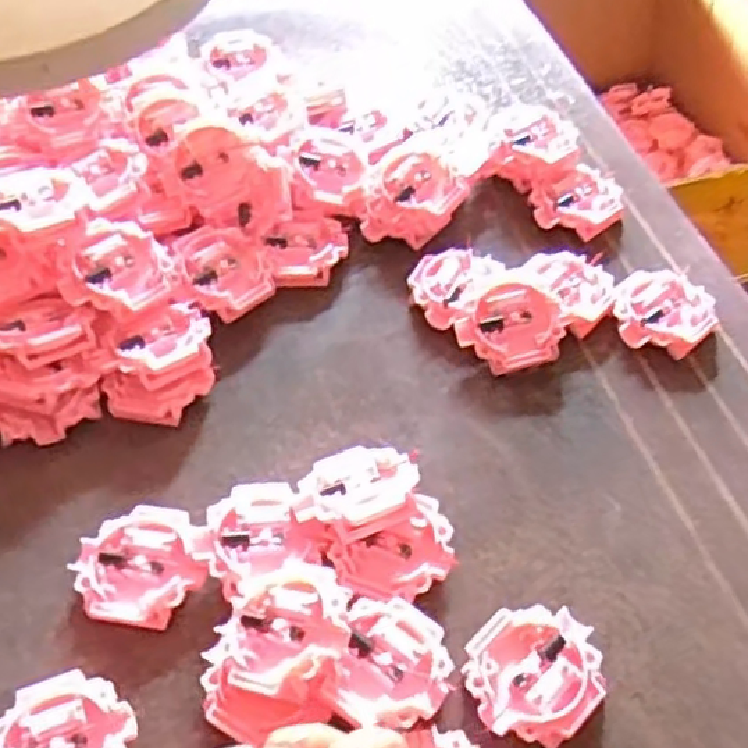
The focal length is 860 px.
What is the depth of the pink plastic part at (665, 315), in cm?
45.9
